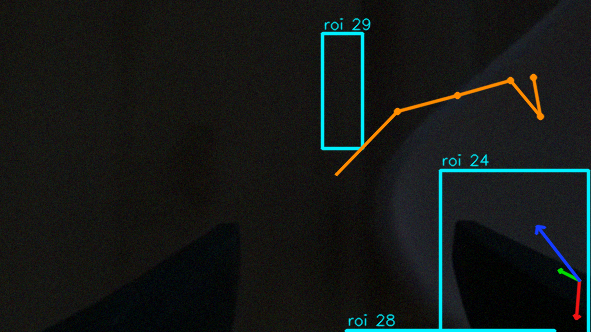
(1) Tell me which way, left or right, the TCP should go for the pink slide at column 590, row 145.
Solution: right
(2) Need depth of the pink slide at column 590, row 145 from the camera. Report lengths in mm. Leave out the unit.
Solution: 168
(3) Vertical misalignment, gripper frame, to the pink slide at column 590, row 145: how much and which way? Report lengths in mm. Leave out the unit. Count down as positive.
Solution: -2
